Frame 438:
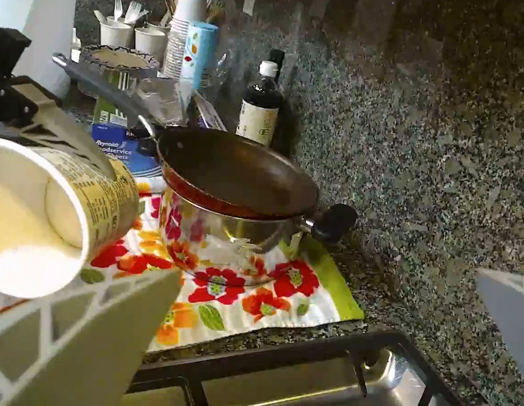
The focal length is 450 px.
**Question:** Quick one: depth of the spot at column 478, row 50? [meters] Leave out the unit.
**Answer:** 0.451

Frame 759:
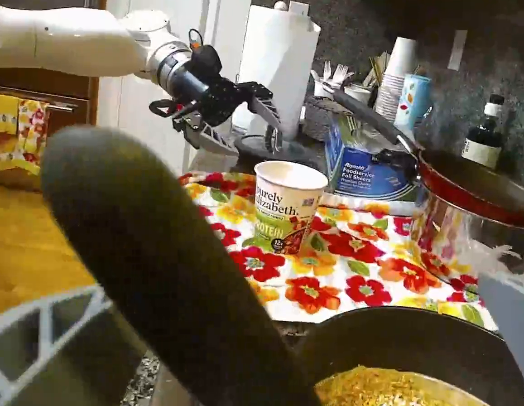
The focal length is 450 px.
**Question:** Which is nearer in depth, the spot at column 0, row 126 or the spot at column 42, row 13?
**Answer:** spot at column 42, row 13

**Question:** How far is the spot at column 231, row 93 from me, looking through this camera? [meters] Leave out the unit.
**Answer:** 0.619

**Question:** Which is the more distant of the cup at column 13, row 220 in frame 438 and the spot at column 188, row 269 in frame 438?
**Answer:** spot at column 188, row 269 in frame 438

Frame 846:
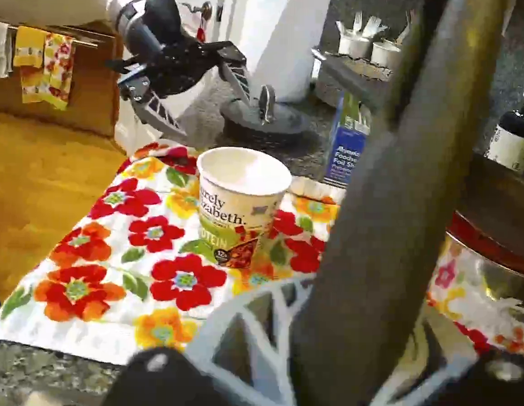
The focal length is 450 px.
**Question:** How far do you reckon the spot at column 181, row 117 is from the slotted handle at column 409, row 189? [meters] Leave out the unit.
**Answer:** 0.676

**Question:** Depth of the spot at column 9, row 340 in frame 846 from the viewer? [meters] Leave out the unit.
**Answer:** 0.330

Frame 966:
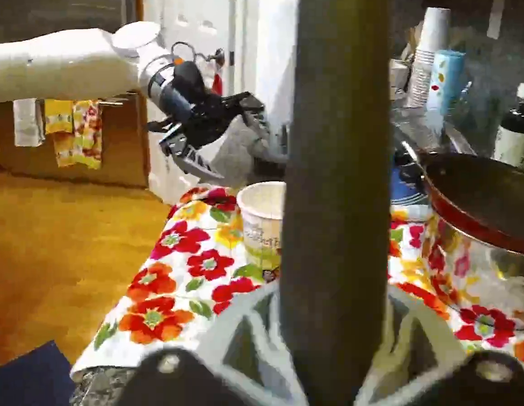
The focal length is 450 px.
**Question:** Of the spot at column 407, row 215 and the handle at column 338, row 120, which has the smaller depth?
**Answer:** handle at column 338, row 120

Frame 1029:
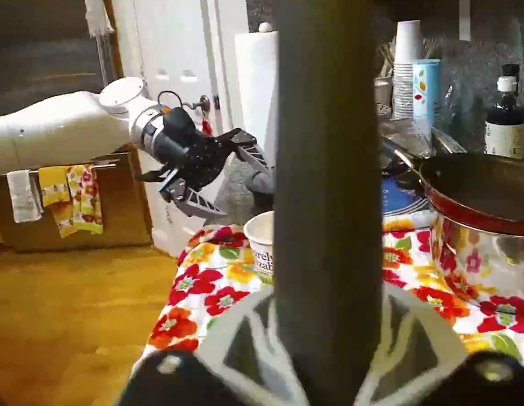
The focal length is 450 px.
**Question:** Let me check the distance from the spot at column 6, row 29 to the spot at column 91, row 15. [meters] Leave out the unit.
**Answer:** 0.492

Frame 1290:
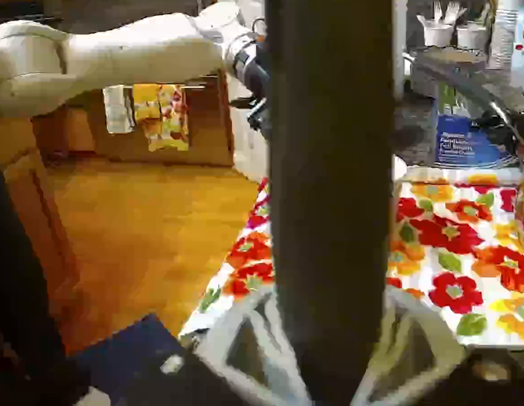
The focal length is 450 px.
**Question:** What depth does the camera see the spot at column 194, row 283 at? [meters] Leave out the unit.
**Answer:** 1.868

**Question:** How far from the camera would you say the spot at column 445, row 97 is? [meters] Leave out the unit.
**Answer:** 0.660

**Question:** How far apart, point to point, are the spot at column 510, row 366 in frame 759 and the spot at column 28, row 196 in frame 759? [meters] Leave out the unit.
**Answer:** 2.692

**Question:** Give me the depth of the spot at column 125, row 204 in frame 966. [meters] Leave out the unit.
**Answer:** 2.519

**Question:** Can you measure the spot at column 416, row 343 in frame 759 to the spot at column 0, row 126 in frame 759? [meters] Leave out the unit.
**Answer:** 2.603

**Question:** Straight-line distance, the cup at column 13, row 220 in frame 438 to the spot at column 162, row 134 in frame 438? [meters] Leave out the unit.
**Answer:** 0.302

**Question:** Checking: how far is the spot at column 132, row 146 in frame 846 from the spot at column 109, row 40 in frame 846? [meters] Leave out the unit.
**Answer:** 0.556

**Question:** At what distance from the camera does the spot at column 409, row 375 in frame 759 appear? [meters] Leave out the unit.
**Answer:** 0.257

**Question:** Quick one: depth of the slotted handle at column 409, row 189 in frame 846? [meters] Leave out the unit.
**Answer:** 0.069

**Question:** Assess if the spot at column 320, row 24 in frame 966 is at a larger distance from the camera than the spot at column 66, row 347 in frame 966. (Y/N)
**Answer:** N

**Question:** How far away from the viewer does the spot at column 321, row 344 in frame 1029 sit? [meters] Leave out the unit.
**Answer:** 0.084

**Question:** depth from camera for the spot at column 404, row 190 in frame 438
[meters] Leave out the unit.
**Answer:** 0.575

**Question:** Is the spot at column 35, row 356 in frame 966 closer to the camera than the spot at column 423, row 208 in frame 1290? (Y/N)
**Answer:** N

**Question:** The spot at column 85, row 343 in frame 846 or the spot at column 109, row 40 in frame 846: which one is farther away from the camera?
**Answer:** spot at column 109, row 40 in frame 846

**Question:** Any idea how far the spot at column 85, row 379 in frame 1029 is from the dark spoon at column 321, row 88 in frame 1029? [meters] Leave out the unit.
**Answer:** 1.911

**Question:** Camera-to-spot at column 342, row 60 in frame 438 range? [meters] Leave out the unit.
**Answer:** 0.715

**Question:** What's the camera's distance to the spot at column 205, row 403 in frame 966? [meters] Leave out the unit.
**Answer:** 0.075

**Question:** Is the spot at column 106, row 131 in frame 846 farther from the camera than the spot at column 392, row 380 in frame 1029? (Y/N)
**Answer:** Y

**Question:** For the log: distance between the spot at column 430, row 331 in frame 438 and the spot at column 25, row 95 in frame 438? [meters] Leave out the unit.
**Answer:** 0.490

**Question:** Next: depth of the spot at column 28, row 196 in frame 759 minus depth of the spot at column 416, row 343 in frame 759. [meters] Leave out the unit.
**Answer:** 2.247

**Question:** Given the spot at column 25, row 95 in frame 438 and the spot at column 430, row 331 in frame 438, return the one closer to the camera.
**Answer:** spot at column 25, row 95 in frame 438

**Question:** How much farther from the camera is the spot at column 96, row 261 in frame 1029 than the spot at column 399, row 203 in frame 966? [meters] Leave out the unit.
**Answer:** 1.942

